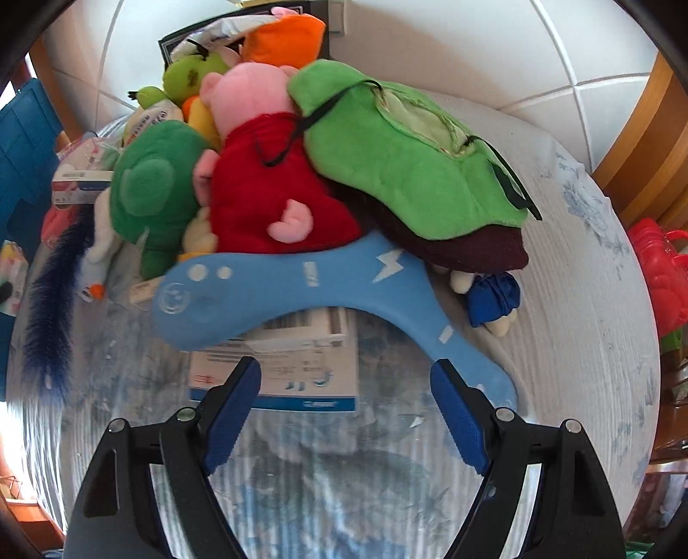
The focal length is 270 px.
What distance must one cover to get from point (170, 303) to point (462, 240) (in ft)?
0.594

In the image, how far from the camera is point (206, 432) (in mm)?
66

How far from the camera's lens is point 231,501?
14.1 cm

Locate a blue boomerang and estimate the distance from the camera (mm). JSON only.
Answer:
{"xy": [301, 293], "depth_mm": 145}

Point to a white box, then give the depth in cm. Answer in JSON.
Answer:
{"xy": [293, 366], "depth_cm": 17.1}

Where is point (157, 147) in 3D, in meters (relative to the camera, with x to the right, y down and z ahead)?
(-0.134, -0.103, 0.133)

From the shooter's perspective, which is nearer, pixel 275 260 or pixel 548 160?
pixel 275 260

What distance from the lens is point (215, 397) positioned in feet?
0.273

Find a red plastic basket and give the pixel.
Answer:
[662, 275]

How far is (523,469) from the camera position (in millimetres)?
47

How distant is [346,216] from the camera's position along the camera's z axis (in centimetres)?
16.6

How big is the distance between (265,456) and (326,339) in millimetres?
104

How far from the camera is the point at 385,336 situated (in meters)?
0.197

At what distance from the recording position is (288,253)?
15.0 cm

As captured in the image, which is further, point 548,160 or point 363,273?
point 548,160

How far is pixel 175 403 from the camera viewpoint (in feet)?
0.562

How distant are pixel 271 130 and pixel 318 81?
6.0cm

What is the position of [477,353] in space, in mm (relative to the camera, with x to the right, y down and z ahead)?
(97, 45, 171)

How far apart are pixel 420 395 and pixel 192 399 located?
169mm
